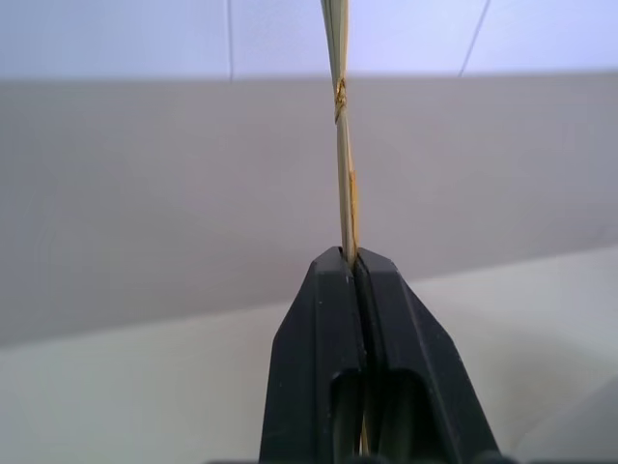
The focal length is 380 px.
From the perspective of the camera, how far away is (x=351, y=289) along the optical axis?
7.3cm

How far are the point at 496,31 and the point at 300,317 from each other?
70.6 cm

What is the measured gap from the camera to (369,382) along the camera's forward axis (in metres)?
0.063

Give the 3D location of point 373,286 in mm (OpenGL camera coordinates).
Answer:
(12, -10, -72)

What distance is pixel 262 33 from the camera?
0.511 metres

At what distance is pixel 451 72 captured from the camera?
635 millimetres

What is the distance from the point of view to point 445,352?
63mm

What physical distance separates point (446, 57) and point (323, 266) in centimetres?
65.0

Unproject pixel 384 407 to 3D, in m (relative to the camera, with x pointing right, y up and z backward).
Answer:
(0.013, -0.029, -0.063)

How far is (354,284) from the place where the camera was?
76 millimetres

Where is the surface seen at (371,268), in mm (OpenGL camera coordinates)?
(13, -7, -77)

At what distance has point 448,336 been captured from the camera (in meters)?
0.066

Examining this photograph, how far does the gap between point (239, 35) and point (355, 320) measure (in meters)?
0.532

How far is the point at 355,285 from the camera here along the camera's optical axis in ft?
0.251

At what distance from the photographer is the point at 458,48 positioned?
0.608 meters
